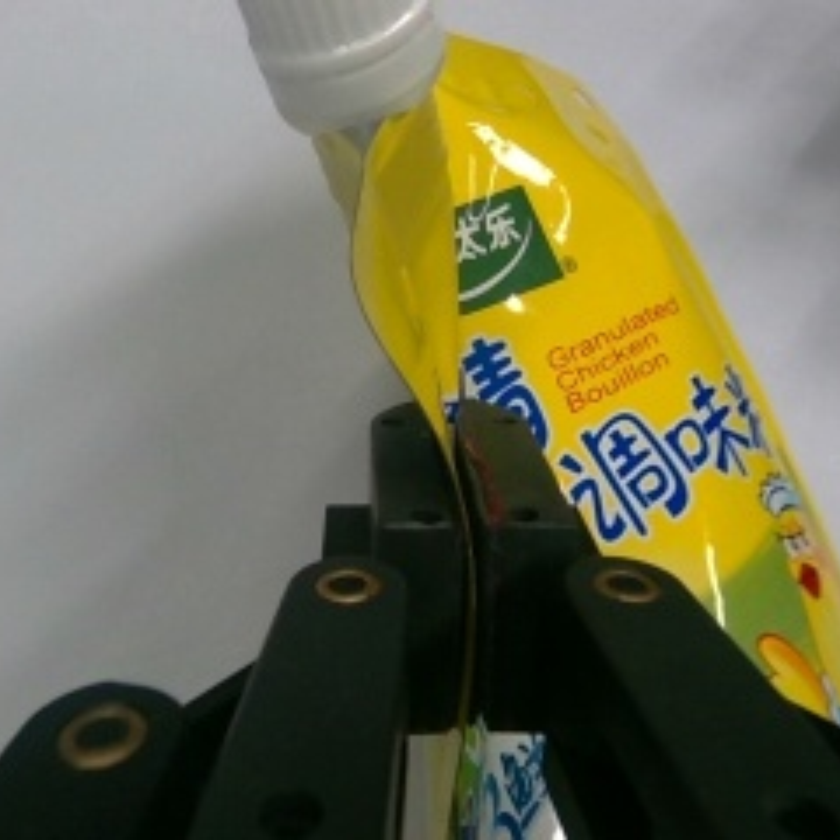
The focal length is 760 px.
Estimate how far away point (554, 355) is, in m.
0.121
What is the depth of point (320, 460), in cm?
17.3
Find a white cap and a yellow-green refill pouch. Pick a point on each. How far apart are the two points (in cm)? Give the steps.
White cap: at (348, 54), depth ≈ 8.6 cm
Yellow-green refill pouch: at (540, 306), depth ≈ 12.3 cm
Gap in the image plane ≈ 3.8 cm
Depth gap = 12.3 - 8.6 = 3.7 cm
Total distance = sqrt(gap in the image plane^2 + depth gap^2) = sqrt(3.8^2 + 3.7^2) = 5.3 cm
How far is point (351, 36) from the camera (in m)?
0.085
